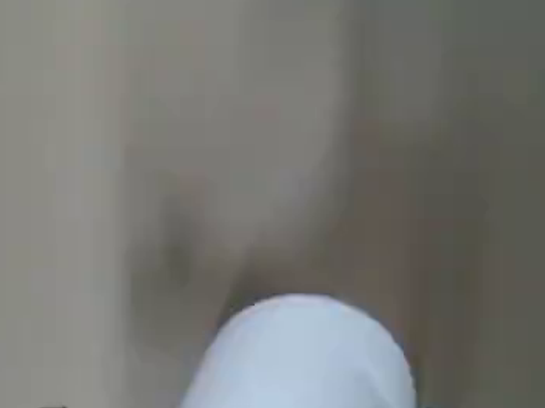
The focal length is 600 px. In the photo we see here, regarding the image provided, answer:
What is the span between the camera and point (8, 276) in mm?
211

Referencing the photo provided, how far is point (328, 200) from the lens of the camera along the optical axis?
191 mm

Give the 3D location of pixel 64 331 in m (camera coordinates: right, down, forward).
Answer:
(-0.073, 0.045, 0.210)

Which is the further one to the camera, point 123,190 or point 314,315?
point 123,190

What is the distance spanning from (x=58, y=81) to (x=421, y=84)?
0.387 ft

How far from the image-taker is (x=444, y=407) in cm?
19.0

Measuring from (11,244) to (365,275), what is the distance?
0.122 metres

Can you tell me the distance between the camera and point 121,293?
0.672ft

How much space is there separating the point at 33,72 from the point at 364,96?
11.0 cm

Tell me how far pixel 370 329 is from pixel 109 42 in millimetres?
124

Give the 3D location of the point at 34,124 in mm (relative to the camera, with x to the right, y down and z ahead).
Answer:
(-80, -27, 205)

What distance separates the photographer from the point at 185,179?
198 mm

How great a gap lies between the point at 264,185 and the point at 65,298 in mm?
80

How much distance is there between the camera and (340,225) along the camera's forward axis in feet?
0.627

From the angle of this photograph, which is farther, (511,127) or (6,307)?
(6,307)

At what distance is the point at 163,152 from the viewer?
0.199 m

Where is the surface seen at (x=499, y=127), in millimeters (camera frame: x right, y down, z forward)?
(68, -23, 181)

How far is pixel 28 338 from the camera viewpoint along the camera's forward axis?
0.212 metres

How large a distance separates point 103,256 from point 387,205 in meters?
0.096

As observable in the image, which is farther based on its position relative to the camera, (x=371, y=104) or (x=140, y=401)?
(x=140, y=401)

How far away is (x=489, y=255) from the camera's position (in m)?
0.185
